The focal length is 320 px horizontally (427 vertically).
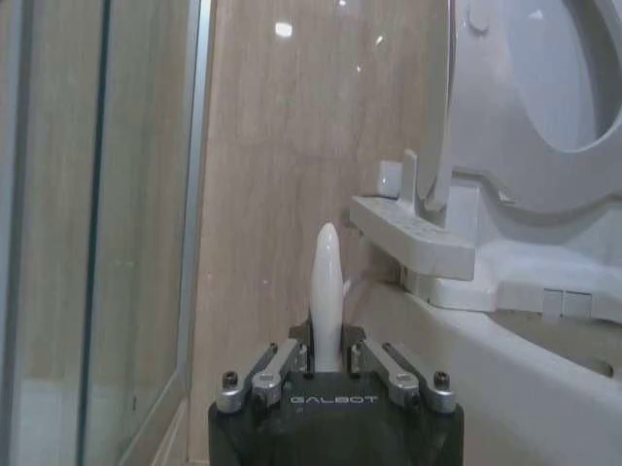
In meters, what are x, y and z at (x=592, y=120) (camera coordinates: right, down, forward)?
(0.466, -0.147, 0.517)

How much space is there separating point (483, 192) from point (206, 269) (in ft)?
2.003

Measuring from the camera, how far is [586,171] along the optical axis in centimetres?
47.8

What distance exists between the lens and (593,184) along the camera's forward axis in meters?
0.485

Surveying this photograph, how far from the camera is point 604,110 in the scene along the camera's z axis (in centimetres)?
50.5

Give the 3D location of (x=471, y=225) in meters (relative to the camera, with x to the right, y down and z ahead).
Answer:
(0.241, -0.014, 0.475)

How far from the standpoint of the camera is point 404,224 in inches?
16.66

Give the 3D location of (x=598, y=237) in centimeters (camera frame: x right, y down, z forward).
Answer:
(46.9, -0.1, 51.0)

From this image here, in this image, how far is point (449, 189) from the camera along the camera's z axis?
46.5cm

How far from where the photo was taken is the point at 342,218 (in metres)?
0.819

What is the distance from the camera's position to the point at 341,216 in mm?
819

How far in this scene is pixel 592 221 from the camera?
0.513 metres

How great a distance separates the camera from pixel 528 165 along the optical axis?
46.8 centimetres
